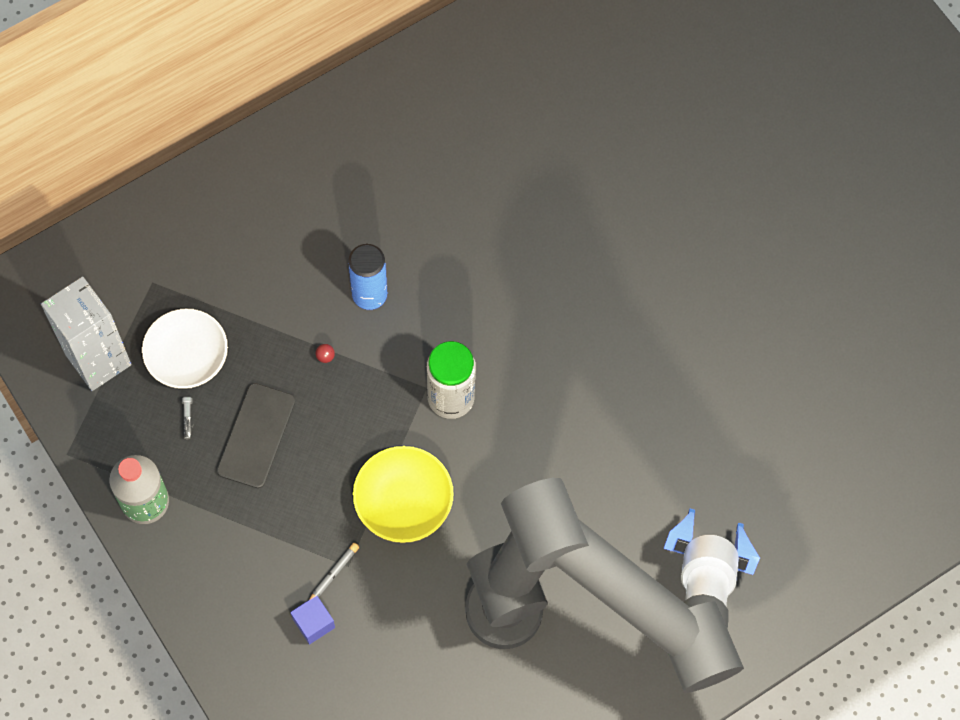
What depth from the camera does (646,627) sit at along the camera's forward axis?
262.4 centimetres

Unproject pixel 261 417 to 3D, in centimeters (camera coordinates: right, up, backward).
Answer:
(-32.2, -8.5, -304.9)

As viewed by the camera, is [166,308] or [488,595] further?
[166,308]

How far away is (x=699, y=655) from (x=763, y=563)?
0.395 meters

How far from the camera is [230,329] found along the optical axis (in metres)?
3.106

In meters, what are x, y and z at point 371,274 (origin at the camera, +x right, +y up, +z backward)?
(-0.157, 0.124, -2.998)

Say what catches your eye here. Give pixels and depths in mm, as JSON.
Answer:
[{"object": "bolt", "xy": [187, 416], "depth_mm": 3043}, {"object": "bowl", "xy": [403, 494], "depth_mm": 3015}]

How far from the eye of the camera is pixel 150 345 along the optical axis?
3.076m

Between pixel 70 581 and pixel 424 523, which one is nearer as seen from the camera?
pixel 424 523

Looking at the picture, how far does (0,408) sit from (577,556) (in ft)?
5.683

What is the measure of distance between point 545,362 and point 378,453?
294 millimetres

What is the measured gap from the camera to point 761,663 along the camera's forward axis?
294.0 cm

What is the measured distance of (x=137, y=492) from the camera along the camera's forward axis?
2.887 metres

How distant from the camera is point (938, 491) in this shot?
303.4 cm

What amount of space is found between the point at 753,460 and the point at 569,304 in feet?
1.191

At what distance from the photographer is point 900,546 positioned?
3.004 meters

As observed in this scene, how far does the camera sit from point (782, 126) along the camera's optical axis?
3.240 metres

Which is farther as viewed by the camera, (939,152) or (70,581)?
(70,581)
